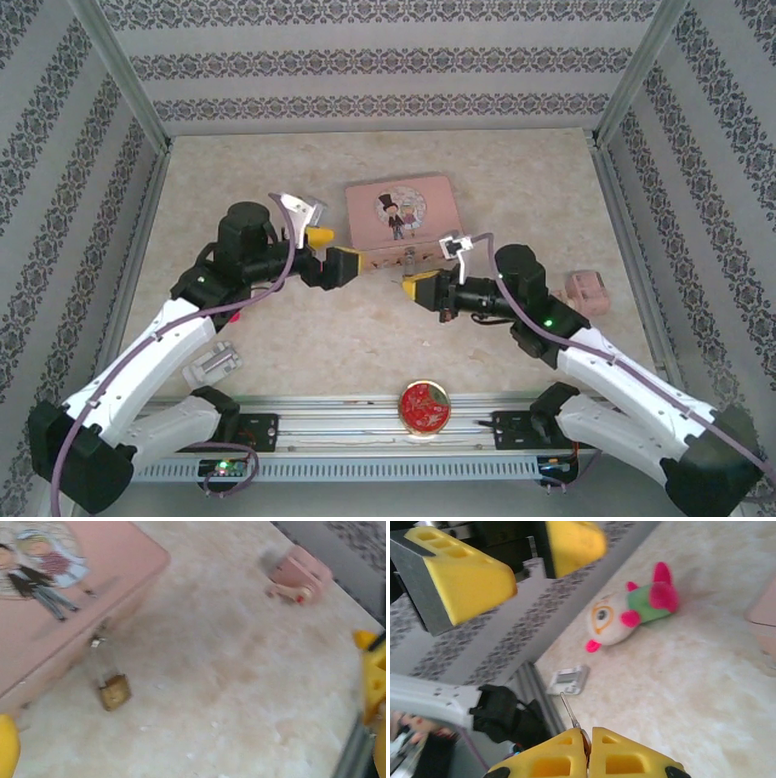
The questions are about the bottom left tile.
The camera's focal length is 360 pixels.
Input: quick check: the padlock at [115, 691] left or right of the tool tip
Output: left
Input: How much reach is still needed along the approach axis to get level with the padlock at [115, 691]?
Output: approximately 0.204 m
